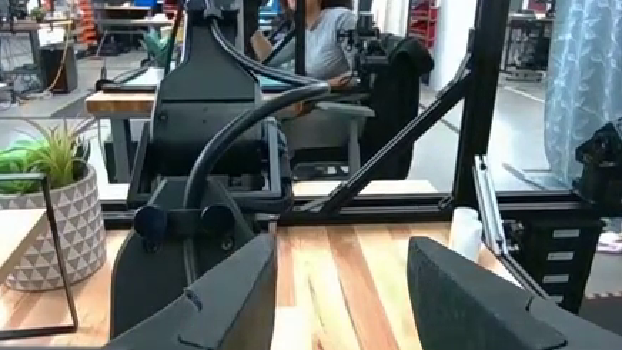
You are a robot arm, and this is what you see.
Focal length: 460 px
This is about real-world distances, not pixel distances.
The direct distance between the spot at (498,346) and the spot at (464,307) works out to 0.010 m.
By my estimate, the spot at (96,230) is 0.591 m from the camera.
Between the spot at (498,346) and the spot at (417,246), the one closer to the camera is the spot at (498,346).
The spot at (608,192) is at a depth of 0.763 m.
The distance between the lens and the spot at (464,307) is 0.076 m.
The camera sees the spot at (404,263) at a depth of 0.633 m.
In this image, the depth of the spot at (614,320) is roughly 1.900 m.
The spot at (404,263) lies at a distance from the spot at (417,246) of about 0.554 m.
